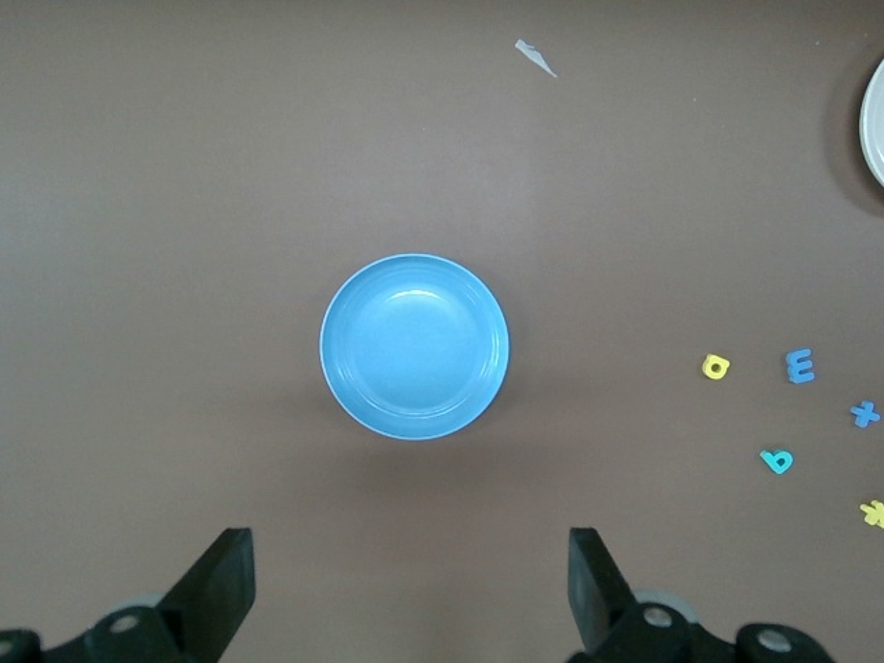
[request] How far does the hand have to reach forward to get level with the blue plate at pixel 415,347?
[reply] 420 mm.
